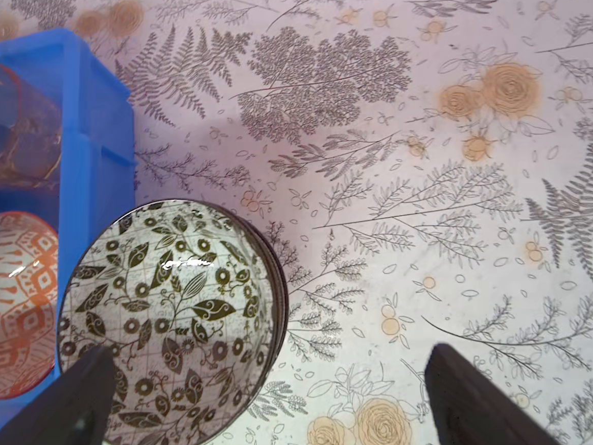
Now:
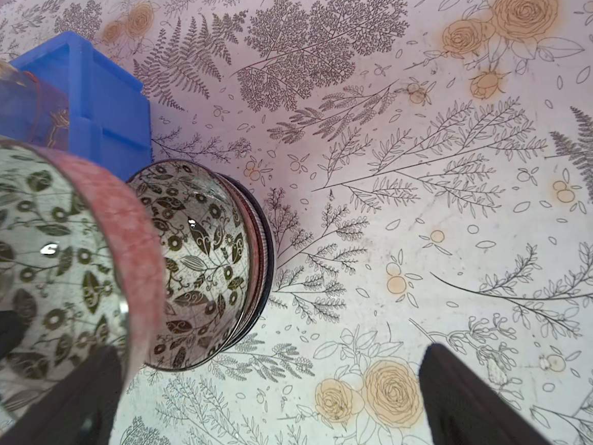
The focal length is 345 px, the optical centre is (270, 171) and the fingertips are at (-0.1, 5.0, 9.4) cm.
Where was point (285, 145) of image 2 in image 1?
[286, 179]
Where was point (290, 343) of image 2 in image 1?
[283, 381]
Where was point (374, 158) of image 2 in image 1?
[375, 203]
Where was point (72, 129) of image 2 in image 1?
[66, 145]
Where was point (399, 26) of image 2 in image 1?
[403, 80]
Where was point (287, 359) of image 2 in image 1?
[280, 397]
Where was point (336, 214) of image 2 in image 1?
[335, 254]
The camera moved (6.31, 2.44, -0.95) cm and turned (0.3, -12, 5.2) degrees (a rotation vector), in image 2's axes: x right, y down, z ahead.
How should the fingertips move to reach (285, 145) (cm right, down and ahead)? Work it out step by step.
Match in image 1: (286, 179)
Lens distortion: small
Corrected for the turn = (286, 179) rotated by (-0.3, 12, -5.2) degrees = (361, 176)
Disparity in x = 361 − 285 = 76 px
Pixels from centre = 361 − 270 = 91 px
Depth = (focal length × move right − pixels from centre × move ahead) ÷ disparity = (345 × 6.31 − 91 × (-0.95)) ÷ 76 = (2176.95 − (-86.45)) ÷ 76 = 2263.4 ÷ 76 = 29.8 cm
Right of the camera ≈ 1.3 cm
Down from the camera ≈ -2.0 cm
Offset = (right, down, depth) − fingertips = (1.3, -2.0, 29.8) − (-0.1, 5.0, 9.4) = (1.4, -7.0, 20.4) cm
Between the fingers? no
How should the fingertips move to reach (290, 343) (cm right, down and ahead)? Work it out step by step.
Match in image 1: (283, 381)
Lens distortion: small
Corrected for the turn = (283, 381) rotated by (-0.3, 12, -5.2) degrees = (377, 386)
Disparity in x = 377 − 290 = 87 px
Pixels from centre = 377 − 270 = 107 px
Depth = (focal length × move right − pixels from centre × move ahead) ÷ disparity = (345 × 6.31 − 107 × (-0.95)) ÷ 87 = (2176.95 − (-101.65)) ÷ 87 = 2278.6 ÷ 87 = 26.2 cm
Right of the camera ≈ 1.5 cm
Down from the camera ≈ 12.2 cm
Offset = (right, down, depth) − fingertips = (1.5, 12.2, 26.2) − (-0.1, 5.0, 9.4) = (1.6, 7.2, 16.8) cm
Between the fingers? no
